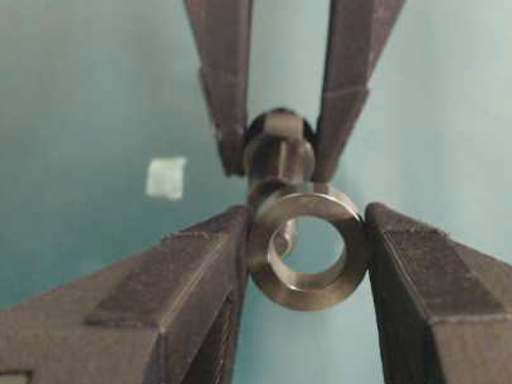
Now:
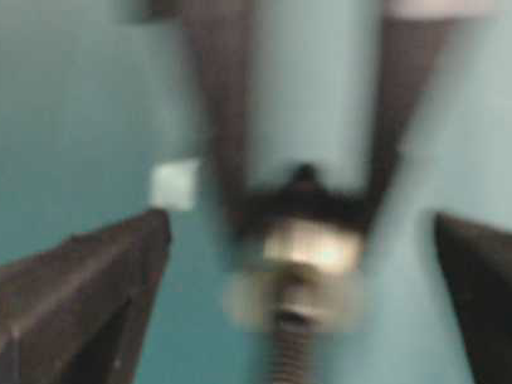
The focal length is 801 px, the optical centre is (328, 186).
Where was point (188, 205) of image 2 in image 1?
[178, 195]
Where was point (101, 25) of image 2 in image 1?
[109, 28]
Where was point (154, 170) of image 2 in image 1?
[150, 164]
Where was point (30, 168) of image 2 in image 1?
[33, 148]
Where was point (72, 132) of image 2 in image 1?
[75, 120]
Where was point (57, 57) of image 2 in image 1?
[65, 52]
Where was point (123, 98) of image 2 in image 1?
[126, 94]
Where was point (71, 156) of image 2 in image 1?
[72, 141]
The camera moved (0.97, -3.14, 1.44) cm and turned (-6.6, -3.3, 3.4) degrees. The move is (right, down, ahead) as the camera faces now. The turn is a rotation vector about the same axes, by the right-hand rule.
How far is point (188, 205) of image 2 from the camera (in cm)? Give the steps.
In image 1: (178, 195)
Lens distortion: small
With the camera's turn undone = (178, 195) rotated by (6.6, 3.3, -3.4) degrees = (223, 110)
Disparity in y = 110 - 205 = -95 px
Pixels from centre = 110 - 186 = -76 px
Depth = (focal length * move down - pixels from centre * move ahead) / disparity = (801 * (-3.14) - (-76) * 1.44) / (-95) = (-2515.14 - (-109.44)) / (-95) = -2405.7 / (-95) = 25.3 cm
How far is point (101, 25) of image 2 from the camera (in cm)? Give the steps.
In image 1: (109, 28)
Lens distortion: small
With the camera's turn undone = (109, 28) rotated by (6.6, 3.3, -3.4) degrees = (141, -55)
Disparity in y = -55 - 25 = -80 px
Pixels from centre = -55 - 186 = -241 px
Depth = (focal length * move down - pixels from centre * move ahead) / disparity = (801 * (-3.14) - (-241) * 1.44) / (-80) = (-2515.14 - (-347.04)) / (-80) = -2168.1 / (-80) = 27.1 cm
